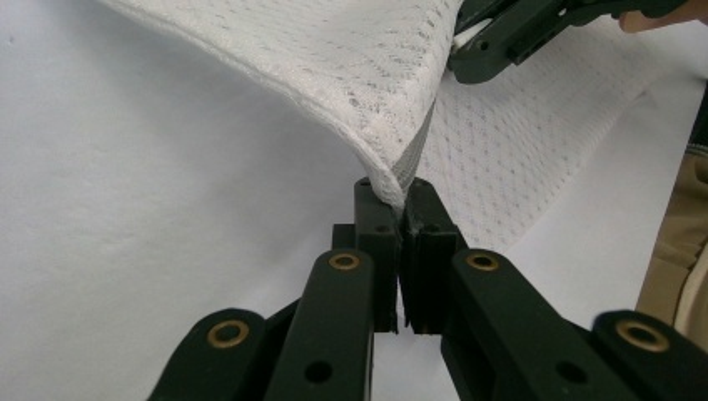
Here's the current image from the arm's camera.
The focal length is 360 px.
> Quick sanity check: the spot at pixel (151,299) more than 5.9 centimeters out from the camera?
Yes
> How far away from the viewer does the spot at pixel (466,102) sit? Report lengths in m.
0.173 meters from the camera.
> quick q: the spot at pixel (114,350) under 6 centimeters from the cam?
No
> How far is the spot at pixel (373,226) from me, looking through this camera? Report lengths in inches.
It's roughly 3.2 inches from the lens.
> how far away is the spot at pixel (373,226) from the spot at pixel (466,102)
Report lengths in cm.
roughly 11.6 centimeters
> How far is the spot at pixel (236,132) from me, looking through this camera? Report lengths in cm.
The camera is 12.8 centimeters from the spot at pixel (236,132).
